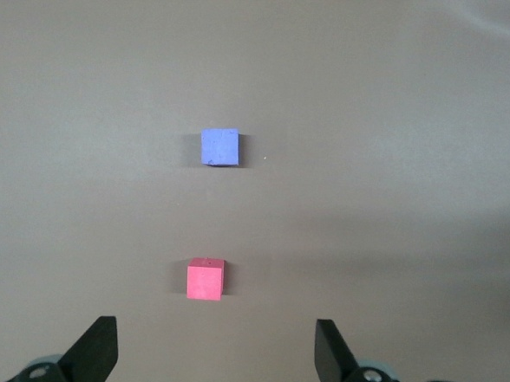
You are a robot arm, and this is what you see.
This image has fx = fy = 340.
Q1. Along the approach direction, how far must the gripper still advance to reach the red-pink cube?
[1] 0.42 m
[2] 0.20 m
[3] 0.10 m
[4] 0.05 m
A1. 1

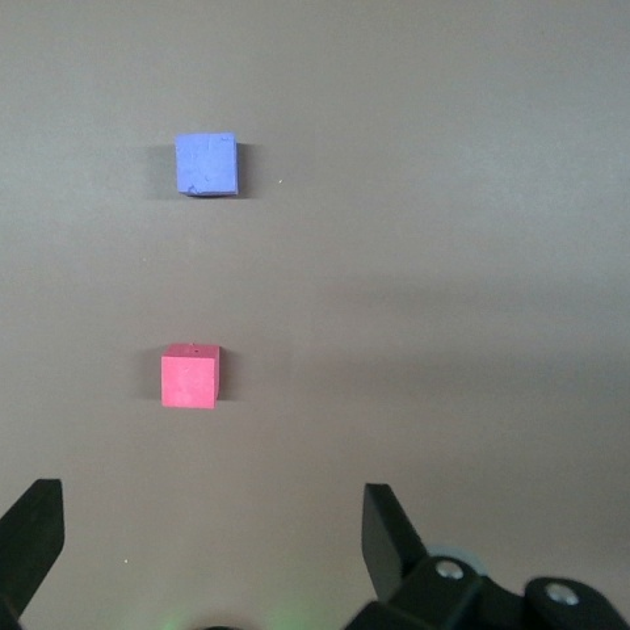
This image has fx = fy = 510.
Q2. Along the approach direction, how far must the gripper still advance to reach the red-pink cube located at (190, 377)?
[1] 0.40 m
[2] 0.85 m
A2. 1

